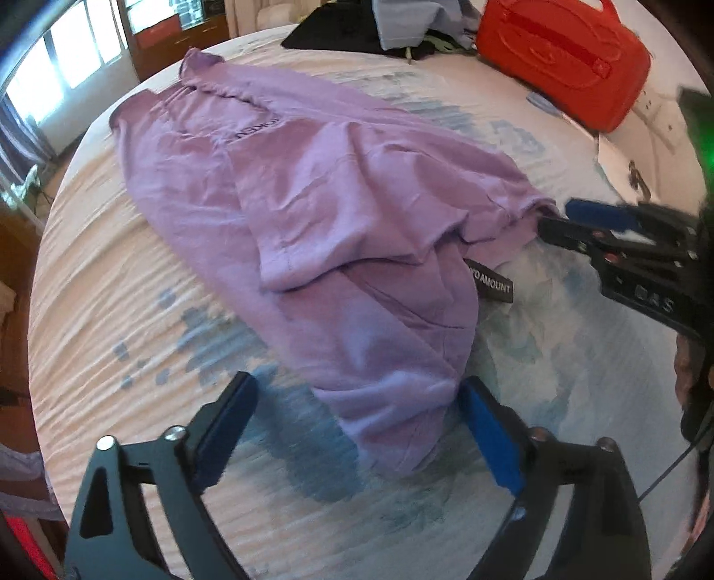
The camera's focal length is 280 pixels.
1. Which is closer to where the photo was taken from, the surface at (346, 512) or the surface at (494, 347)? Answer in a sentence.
Between the surface at (346, 512) and the surface at (494, 347), the one that comes first in depth is the surface at (346, 512).
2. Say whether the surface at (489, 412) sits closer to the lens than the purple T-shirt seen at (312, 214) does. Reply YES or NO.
YES
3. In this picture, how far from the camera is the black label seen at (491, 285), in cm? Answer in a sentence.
Looking through the camera, the black label seen at (491, 285) is about 12.7 centimeters away.
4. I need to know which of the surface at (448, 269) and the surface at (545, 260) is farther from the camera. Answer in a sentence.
Of the surface at (448, 269) and the surface at (545, 260), the more remote from the camera is the surface at (545, 260).
